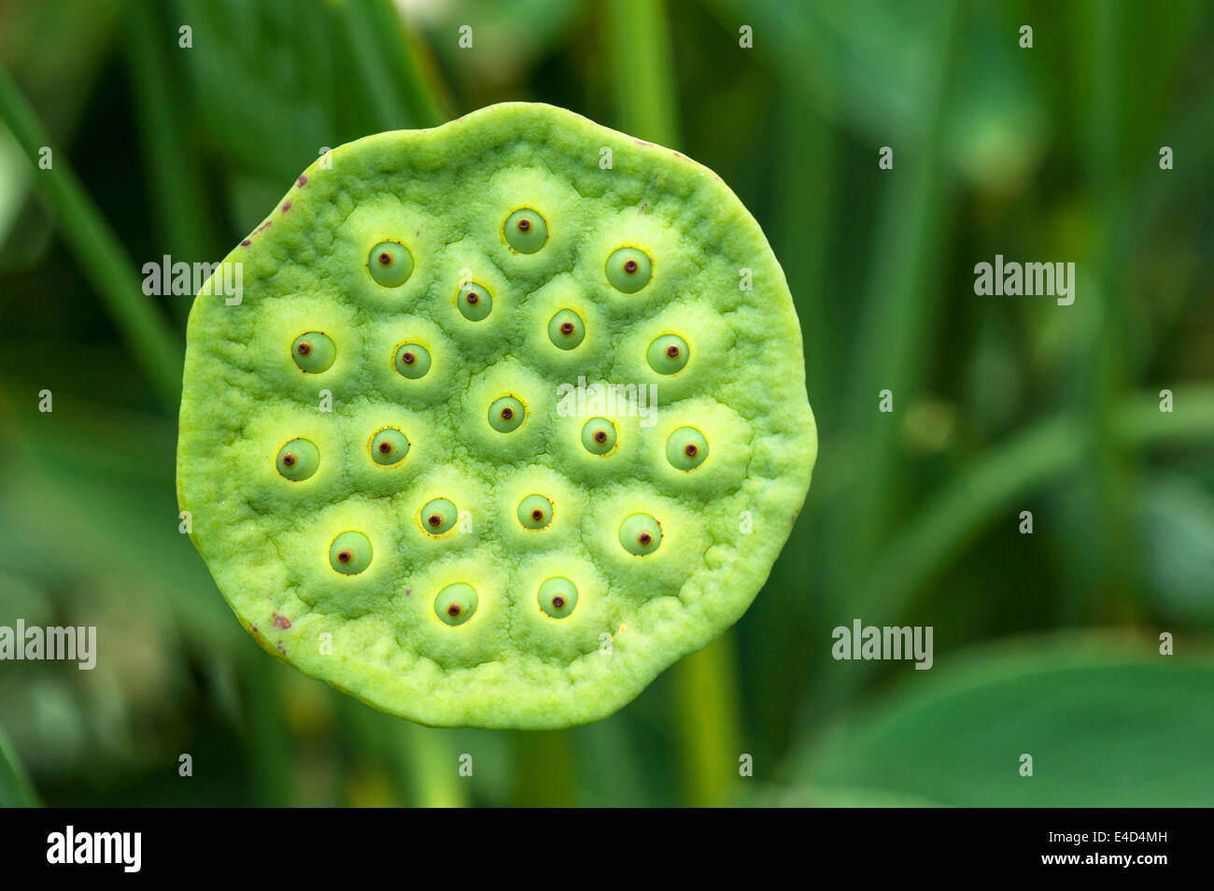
The physical width of the lotus seed pod at [464, 462] comes out to 96 millimeters.
The lotus seed pod at [464, 462] is at a depth of 266 millimeters.
